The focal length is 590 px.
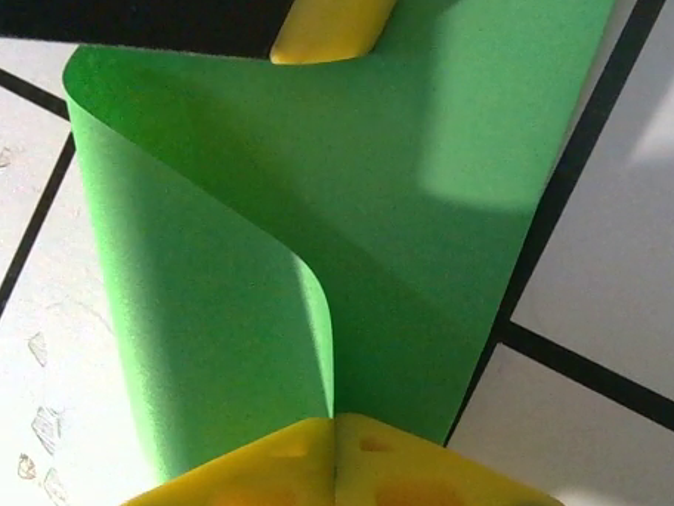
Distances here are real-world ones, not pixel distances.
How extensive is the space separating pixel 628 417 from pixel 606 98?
0.163 feet

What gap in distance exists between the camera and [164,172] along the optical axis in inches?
4.41

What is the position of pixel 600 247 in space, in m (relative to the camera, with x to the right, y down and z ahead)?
(0.041, -0.001, 0.092)

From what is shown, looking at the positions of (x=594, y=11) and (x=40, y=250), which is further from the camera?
(x=40, y=250)

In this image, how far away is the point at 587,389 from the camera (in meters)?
0.091

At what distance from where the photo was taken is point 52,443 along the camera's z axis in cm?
12.5

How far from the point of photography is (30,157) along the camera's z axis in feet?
0.444

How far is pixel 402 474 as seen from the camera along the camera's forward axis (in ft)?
0.237

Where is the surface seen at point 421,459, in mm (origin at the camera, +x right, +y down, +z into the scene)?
(11, 26, 76)

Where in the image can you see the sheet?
[482, 170]

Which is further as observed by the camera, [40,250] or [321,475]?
[40,250]

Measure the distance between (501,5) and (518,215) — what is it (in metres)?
0.035

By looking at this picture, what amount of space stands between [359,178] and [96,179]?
5.5cm

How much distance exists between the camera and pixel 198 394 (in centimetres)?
10.6

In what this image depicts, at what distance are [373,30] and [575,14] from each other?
0.033 m

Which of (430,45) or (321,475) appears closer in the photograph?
(321,475)

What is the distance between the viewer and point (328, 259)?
0.103 metres

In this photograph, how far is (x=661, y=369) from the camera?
0.289 feet
